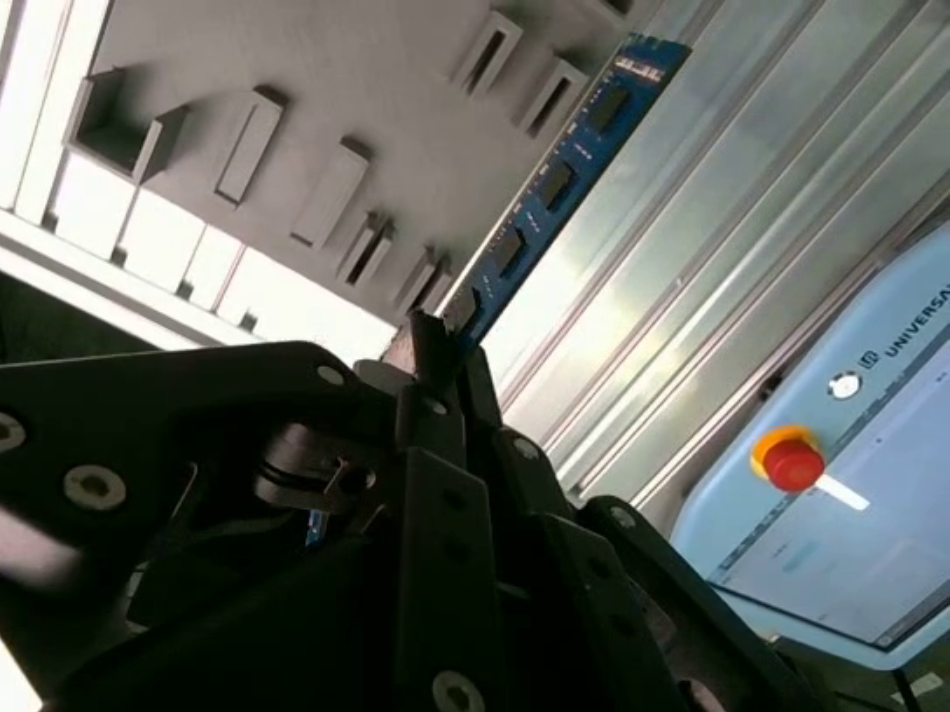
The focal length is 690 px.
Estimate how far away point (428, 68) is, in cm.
32.3
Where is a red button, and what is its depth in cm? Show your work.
Position in the image: (793, 463)
Edges: (774, 446), (813, 485)
Size in the image = √((813 − 774)² + (485 − 446)²) = 55 px
Real size ≈ 3.0 cm
Distance = focal length × real size ÷ size in the image = 690 × 3.0 ÷ 55 = 37.6 cm
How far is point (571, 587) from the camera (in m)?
0.090
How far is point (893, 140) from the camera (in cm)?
33.8
